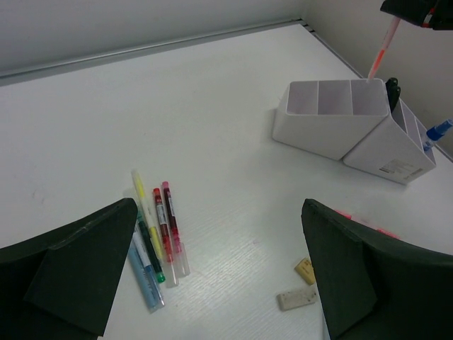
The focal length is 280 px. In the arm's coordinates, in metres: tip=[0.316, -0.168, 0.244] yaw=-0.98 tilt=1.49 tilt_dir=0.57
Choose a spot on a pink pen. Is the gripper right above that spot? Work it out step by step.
Pink pen: at (180, 251)
Going straight down, the gripper lands at: (181, 293)
Gap right in the picture ≈ -0.007 m
Gap up in the picture ≈ 0.052 m
Picture right, in the arm's axes = (cos(yaw), sin(yaw)) = (cos(-0.98), sin(-0.98)) = (0.557, -0.830)
Picture up, in the arm's axes = (-sin(yaw), cos(yaw)) = (0.830, 0.557)
Move = gap right * picture right + gap up * picture up = -0.007 * (0.557, -0.830) + 0.052 * (0.830, 0.557) = (0.039, 0.035) m
New position = tip + move = (0.316, -0.168) + (0.039, 0.035) = (0.355, -0.133) m
Length of the move = sqrt(0.039^2 + 0.035^2) = 0.052 m
Lined up (within 0.02 m)? 0.052 >= 0.02, so no
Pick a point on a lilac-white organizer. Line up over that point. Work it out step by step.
Lilac-white organizer: at (324, 117)
Going straight down, the gripper lands at: (181, 293)
Gap right in the picture ≈ 0.198 m
Gap up in the picture ≈ 0.257 m
Picture right, in the arm's axes = (cos(yaw), sin(yaw)) = (cos(-0.98), sin(-0.98)) = (0.557, -0.830)
Picture up, in the arm's axes = (-sin(yaw), cos(yaw)) = (0.830, 0.557)
Move = gap right * picture right + gap up * picture up = 0.198 * (0.557, -0.830) + 0.257 * (0.830, 0.557) = (0.324, -0.021) m
New position = tip + move = (0.316, -0.168) + (0.324, -0.021) = (0.640, -0.189) m
Length of the move = sqrt(0.324^2 + (-0.021)^2) = 0.325 m
Lined up before the move (within 0.02 m)? 0.325 >= 0.02, so no
